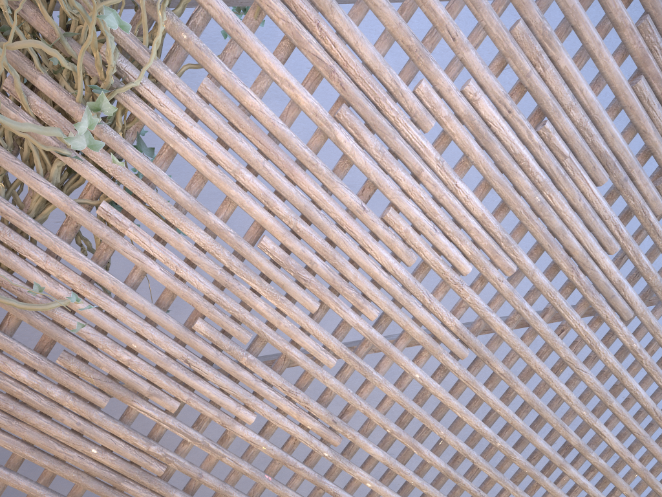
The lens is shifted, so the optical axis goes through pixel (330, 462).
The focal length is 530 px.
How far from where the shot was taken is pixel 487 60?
2.29 m

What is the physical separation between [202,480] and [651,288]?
1.39 meters

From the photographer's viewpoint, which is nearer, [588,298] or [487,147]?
[487,147]

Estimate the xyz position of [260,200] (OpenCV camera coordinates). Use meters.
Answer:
(-0.15, -0.57, 1.17)

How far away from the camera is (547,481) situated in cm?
169

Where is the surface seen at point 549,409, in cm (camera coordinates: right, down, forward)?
(66, -16, 159)

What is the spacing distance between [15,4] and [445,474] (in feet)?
4.54

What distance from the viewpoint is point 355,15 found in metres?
1.13

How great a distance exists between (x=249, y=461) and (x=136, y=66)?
2.91 ft

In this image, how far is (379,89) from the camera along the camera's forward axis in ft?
3.74

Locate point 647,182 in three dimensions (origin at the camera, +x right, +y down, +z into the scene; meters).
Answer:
(0.83, -0.73, 1.39)

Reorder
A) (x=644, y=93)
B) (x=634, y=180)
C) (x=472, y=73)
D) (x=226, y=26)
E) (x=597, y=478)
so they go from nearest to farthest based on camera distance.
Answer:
1. (x=226, y=26)
2. (x=472, y=73)
3. (x=644, y=93)
4. (x=634, y=180)
5. (x=597, y=478)

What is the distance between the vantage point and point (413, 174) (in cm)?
125

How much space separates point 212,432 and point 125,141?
1781 mm

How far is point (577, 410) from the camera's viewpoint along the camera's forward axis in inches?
63.8

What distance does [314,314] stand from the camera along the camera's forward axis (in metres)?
1.35

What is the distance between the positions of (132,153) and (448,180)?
70 cm

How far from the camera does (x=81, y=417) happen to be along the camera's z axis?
1249mm

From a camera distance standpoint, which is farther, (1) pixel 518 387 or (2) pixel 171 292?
(1) pixel 518 387

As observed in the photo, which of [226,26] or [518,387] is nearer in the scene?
[226,26]

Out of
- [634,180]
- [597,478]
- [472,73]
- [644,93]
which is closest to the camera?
[472,73]

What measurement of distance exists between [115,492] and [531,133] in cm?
133

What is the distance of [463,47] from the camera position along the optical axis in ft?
3.79
